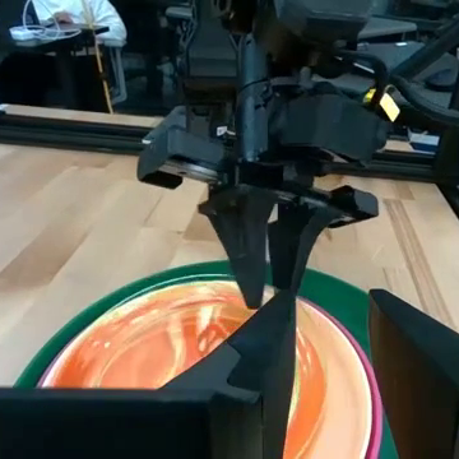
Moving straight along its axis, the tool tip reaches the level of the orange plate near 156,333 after 145 mm.
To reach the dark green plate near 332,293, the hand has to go right.
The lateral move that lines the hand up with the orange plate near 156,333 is 104 mm left.
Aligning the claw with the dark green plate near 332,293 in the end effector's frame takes 22 mm right and 105 mm down.
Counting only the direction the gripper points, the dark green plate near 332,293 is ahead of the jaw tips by 201 mm.
